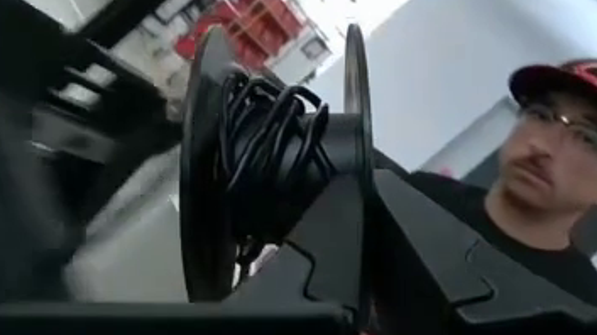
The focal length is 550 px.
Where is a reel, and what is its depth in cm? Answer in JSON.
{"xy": [271, 146], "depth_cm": 11.4}
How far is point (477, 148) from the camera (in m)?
3.287
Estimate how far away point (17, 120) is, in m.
0.113
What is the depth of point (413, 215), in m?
0.080
